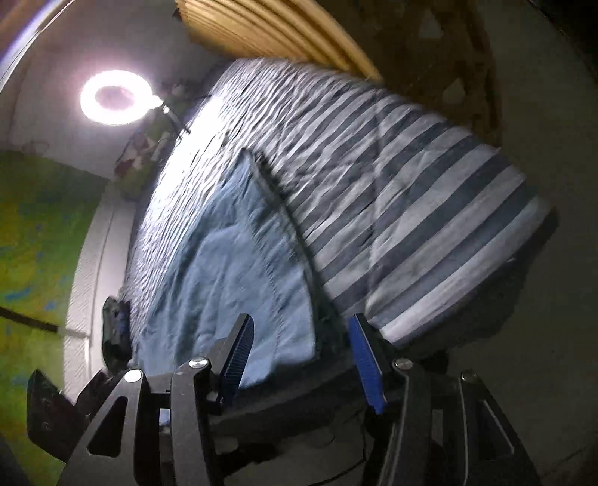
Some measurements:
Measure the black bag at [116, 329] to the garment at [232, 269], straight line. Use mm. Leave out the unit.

757

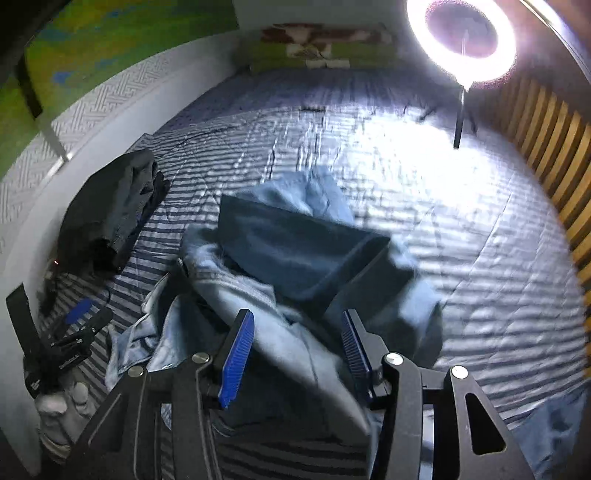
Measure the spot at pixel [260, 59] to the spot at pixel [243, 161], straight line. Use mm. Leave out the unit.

1123

